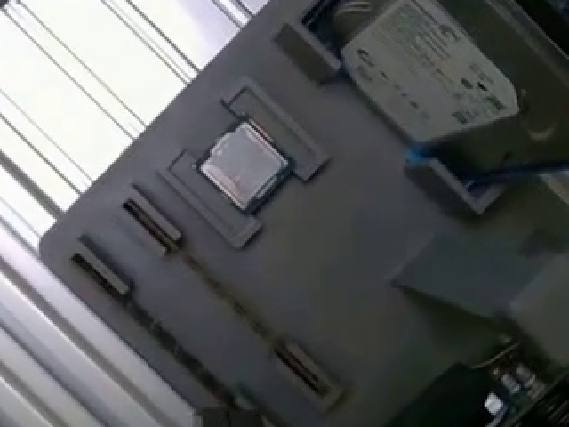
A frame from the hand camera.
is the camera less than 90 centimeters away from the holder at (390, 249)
yes
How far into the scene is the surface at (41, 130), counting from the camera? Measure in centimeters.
Depth: 34.8 centimeters.
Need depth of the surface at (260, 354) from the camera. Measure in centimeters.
Estimated at 36.0 centimeters.
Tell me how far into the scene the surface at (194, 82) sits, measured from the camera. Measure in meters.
Depth: 0.352 meters.
